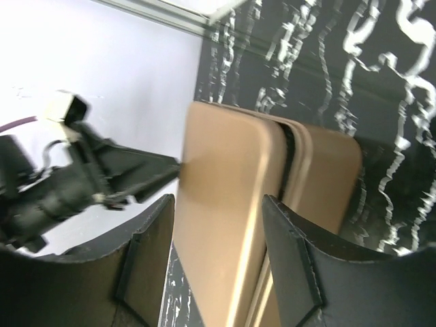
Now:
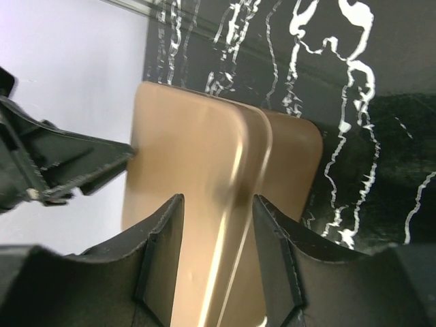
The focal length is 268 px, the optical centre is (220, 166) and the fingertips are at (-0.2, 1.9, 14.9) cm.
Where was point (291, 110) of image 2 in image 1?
[345, 126]
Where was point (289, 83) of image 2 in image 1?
[344, 99]
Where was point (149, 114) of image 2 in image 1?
[196, 130]
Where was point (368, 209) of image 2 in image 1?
[430, 229]
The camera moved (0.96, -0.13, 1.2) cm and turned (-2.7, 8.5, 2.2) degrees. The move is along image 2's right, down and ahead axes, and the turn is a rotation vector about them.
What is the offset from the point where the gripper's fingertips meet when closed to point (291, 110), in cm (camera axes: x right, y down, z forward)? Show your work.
In image 1: (345, 126)
Lens distortion: small
Without the rotation = (345, 126) rotated by (2.7, -8.5, -2.2) degrees = (298, 112)
Shift in x = 298 - 291 = 7 px, too small to triangulate
Depth ~ 20.3 cm
Right of the camera = (x - centre x) * depth / focal length = (291 - 220) * 20.3 / 268 = 5.4 cm
Down from the camera = (y - centre y) * depth / focal length = (110 - 166) * 20.3 / 268 = -4.2 cm
From the fingertips = (right, down, depth) - fingertips = (5.4, -4.2, 20.3) - (-0.2, 1.9, 14.9) = (5.6, -6.1, 5.4) cm
Between the fingers? no
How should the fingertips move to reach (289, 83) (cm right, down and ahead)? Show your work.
In image 1: (344, 99)
Lens distortion: small
Without the rotation = (344, 99) rotated by (2.7, -8.5, -2.2) degrees = (297, 86)
Shift in x = 297 - 289 = 8 px, too small to triangulate
Depth ~ 20.6 cm
Right of the camera = (x - centre x) * depth / focal length = (289 - 220) * 20.6 / 268 = 5.3 cm
Down from the camera = (y - centre y) * depth / focal length = (83 - 166) * 20.6 / 268 = -6.4 cm
From the fingertips = (right, down, depth) - fingertips = (5.3, -6.4, 20.6) - (-0.2, 1.9, 14.9) = (5.5, -8.3, 5.7) cm
Between the fingers? no
